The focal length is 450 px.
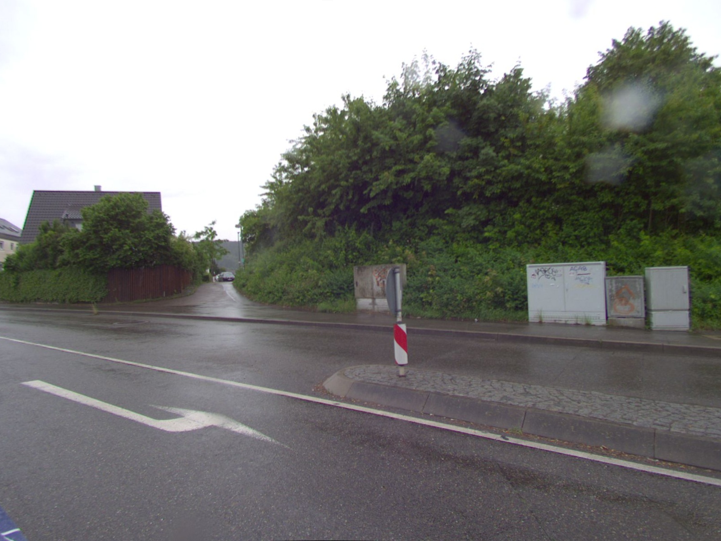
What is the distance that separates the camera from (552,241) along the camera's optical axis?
14916 millimetres

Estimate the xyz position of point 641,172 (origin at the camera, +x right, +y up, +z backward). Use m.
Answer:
(8.12, 2.76, -13.62)

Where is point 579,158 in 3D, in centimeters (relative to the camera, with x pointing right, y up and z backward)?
(692, 345, -1474)

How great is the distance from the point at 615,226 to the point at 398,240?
23.2ft

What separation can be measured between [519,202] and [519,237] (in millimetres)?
1215

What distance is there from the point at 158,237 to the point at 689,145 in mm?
21116

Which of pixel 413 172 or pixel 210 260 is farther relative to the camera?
pixel 210 260

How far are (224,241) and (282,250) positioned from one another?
84.6 feet

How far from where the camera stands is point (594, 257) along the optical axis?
45.7 ft

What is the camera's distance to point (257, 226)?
30.1 metres

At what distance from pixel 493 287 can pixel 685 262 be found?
16.9ft

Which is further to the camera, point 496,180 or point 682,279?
point 496,180

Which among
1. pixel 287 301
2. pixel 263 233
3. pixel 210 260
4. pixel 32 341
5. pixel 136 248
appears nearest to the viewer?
pixel 32 341

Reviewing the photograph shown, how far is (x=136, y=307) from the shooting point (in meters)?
20.4

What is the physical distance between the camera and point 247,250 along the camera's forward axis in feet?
111

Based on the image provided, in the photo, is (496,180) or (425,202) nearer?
(496,180)

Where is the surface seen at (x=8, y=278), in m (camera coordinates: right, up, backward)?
(-21.61, -0.49, -26.21)

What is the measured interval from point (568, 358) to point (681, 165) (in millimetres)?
6686

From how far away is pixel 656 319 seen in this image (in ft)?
36.1

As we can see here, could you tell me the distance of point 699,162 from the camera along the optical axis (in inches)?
511

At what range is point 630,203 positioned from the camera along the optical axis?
1424cm

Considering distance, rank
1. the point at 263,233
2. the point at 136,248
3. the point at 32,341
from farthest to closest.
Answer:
1. the point at 263,233
2. the point at 136,248
3. the point at 32,341

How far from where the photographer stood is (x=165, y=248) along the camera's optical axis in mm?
22829
